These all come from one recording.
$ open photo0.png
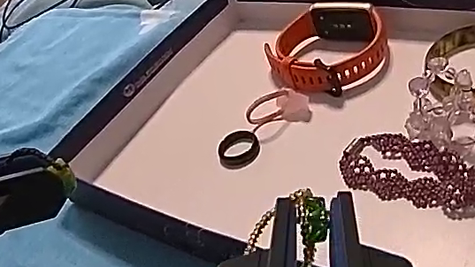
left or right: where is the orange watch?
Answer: right
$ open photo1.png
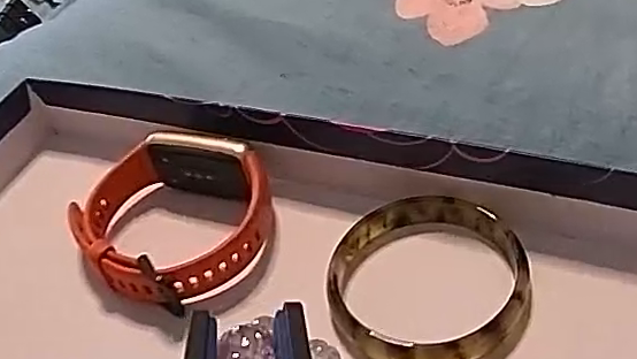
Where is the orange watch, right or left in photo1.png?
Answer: left
